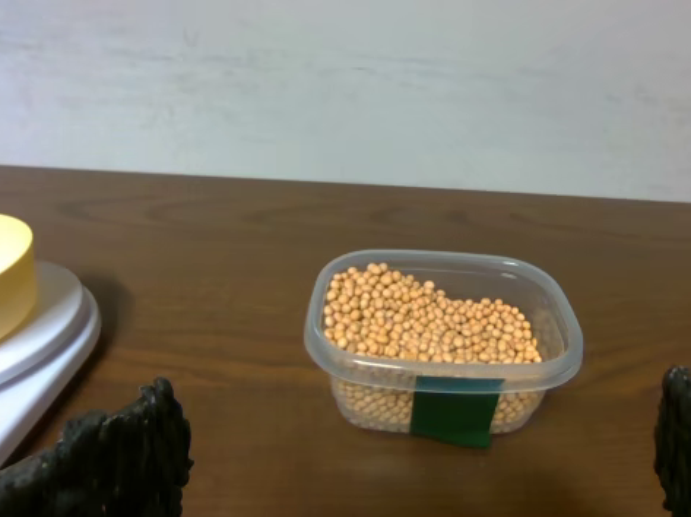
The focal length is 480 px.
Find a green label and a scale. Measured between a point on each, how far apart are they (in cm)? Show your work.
Green label: pixel (450, 418), depth: about 27.4 cm
Scale: pixel (9, 380), depth: about 27.3 cm
Offset in the image plane: about 25.7 cm
Depth offset = 27.4 - 27.3 = 0.1 cm
Total distance = sqrt(offset in the image plane^2 + depth offset^2) = sqrt(25.7^2 + 0.1^2) = 25.7 cm
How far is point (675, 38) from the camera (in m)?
0.542
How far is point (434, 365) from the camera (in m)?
0.246
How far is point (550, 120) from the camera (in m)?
0.585
